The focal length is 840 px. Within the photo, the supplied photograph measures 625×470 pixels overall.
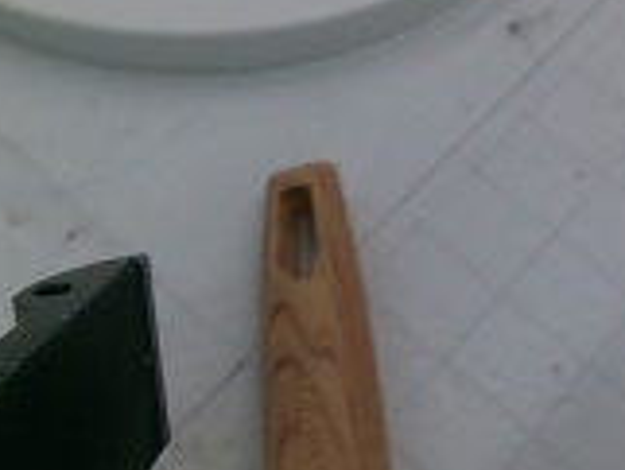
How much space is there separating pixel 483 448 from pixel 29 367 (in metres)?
0.103

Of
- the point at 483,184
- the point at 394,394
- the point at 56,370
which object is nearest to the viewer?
the point at 56,370

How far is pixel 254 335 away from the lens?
0.564 ft

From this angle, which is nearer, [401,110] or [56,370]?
[56,370]

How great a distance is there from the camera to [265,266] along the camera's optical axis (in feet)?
0.547

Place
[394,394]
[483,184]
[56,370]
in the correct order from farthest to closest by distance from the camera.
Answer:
[483,184], [394,394], [56,370]

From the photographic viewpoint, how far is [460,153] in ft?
0.620

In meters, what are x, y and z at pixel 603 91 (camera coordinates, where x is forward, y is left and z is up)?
(0.195, -0.070, 0.035)

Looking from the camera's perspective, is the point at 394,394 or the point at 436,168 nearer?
the point at 394,394

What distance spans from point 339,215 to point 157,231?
0.040 meters

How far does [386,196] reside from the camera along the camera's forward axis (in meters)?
0.185

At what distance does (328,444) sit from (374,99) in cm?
8.7

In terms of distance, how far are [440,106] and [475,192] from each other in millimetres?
24

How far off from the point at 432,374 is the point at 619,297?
44mm

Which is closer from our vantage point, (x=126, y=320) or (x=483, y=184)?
(x=126, y=320)

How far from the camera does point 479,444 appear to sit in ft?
0.522

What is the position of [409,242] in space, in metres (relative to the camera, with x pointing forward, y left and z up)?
(0.179, -0.021, -0.002)

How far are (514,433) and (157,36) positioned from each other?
11.5 cm

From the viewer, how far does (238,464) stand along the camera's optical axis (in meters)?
0.160

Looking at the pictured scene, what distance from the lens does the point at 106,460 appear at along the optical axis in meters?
0.090

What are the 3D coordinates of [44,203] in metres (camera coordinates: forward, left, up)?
(0.187, 0.055, 0.006)

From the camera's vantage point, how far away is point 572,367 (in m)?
0.165

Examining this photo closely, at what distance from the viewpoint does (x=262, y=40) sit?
195 millimetres
